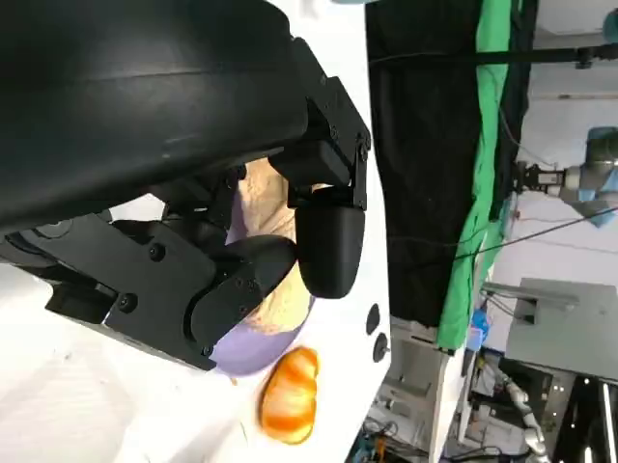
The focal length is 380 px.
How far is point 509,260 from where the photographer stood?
1.875 metres

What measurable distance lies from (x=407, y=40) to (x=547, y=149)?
1217 mm

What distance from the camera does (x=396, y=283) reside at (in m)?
1.021

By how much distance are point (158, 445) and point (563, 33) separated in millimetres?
1780

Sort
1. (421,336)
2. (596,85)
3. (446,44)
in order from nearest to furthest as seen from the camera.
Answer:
(446,44) < (421,336) < (596,85)

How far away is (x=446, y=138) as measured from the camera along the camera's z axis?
845 mm

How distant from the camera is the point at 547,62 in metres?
0.690

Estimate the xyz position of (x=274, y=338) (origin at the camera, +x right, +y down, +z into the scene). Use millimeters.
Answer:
(-39, 105, 380)

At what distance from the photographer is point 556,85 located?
161.4 cm

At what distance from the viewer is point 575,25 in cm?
138.3

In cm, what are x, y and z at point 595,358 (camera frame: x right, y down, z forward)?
(78.7, 35.3, 105.1)

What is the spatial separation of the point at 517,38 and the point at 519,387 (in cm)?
159.1

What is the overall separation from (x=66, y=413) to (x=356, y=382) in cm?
48.6

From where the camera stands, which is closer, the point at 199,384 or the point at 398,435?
the point at 199,384

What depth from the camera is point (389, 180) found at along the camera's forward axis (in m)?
0.946

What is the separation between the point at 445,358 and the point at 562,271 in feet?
3.702

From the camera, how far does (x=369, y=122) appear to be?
1.786ft

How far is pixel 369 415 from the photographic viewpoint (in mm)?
1948

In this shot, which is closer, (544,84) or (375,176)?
(375,176)

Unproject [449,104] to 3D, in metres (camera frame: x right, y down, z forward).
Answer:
(0.293, -0.280, 0.820)

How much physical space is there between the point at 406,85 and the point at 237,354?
735 mm

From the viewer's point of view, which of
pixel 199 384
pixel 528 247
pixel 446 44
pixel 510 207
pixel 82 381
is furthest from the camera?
pixel 528 247

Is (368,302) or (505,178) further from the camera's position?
(505,178)
